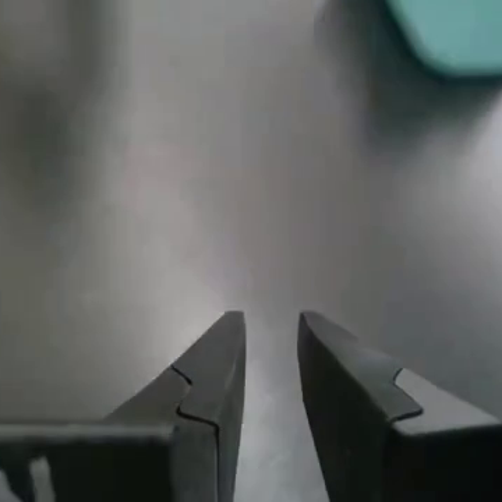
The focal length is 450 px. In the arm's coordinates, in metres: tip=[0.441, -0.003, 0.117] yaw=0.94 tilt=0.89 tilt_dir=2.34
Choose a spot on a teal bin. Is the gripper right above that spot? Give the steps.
Teal bin: pixel (490, 34)
Where the gripper would land: (203, 412)
Error right in the image ≈ 0.184 m
Error up in the image ≈ 0.248 m
Image right, in the arm's axes = (cos(yaw), sin(yaw)) = (cos(0.94), sin(0.94)) = (0.590, 0.808)
Image up, in the arm's axes = (-sin(yaw), cos(yaw)) = (-0.808, 0.590)
Move = error right × image right + error up × image up = 0.184 × (0.590, 0.808) + 0.248 × (-0.808, 0.590) = (-0.092, 0.295) m
Target = tip + move = (0.441, -0.003) + (-0.092, 0.295) = (0.349, 0.292) m
Distance to move = √((-0.092)² + 0.295²) = 0.309 m
Lined up (within 0.02 m)? 0.309 ≥ 0.02, so no
